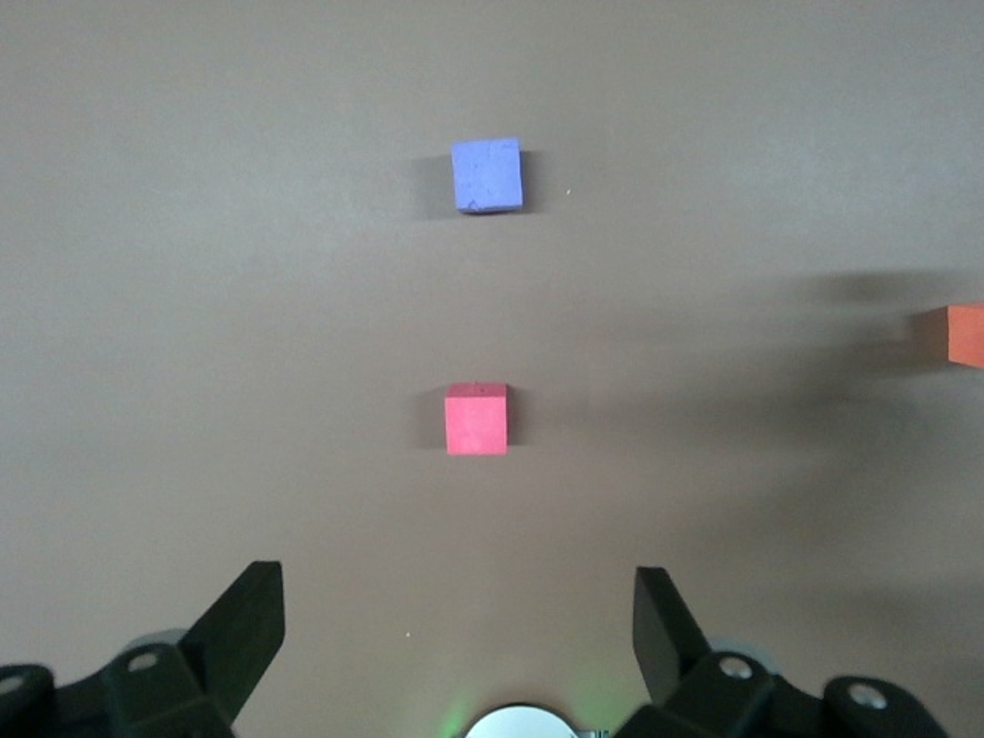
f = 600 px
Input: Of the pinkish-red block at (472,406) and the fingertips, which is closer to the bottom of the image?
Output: the fingertips
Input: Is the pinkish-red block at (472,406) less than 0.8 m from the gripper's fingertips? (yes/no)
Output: yes
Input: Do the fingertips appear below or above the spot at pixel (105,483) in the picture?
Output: below
